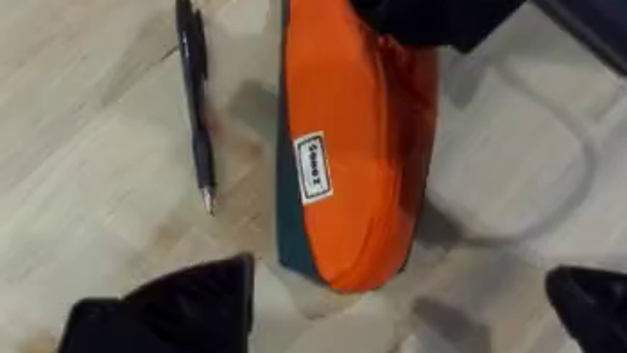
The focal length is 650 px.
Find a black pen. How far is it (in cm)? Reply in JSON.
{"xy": [192, 34], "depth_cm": 41.0}
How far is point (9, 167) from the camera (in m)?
0.391
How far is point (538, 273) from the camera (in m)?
0.396
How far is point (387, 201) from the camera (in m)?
0.320
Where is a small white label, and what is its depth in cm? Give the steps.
Pixel: (310, 144)
Opposite edges: (309, 135), (317, 199)
Span in the image = sqrt((317 - 309)^2 + (199 - 135)^2) = 64 px
Real span ≈ 3.6 cm
Depth = focal length * real span / span in the image = 650 * 3.6 / 64 = 36.6 cm
